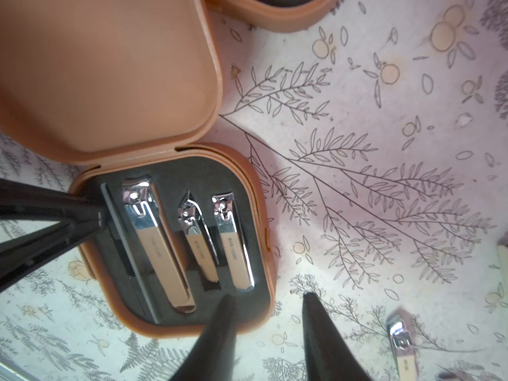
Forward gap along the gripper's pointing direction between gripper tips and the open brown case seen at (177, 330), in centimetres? Only counting the approach direction, the open brown case seen at (177, 330) is forward of the fingertip plane by 2.5 centimetres.
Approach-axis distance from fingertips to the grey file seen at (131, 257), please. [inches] Looking down the gripper's axis, the fingertips are behind the grey file seen at (131, 257) by 1.4 inches.
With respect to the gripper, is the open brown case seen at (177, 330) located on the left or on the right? Relative to the gripper, the open brown case seen at (177, 330) is on the left.
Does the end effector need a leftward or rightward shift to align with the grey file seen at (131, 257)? To grasp the grey file seen at (131, 257), the jaws have to slide left.
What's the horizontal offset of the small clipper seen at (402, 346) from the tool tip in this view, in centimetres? The left-right offset of the small clipper seen at (402, 346) with respect to the end effector is 8.1 centimetres right.
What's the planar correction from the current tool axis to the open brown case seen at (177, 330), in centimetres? To line the gripper up with the open brown case seen at (177, 330) in its own frame, it should move 6.1 centimetres left and 5.5 centimetres down.
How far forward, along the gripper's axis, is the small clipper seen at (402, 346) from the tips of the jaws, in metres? Ignoring sideways offset, the small clipper seen at (402, 346) is ahead of the fingertips along the gripper's axis by 0.014 metres.
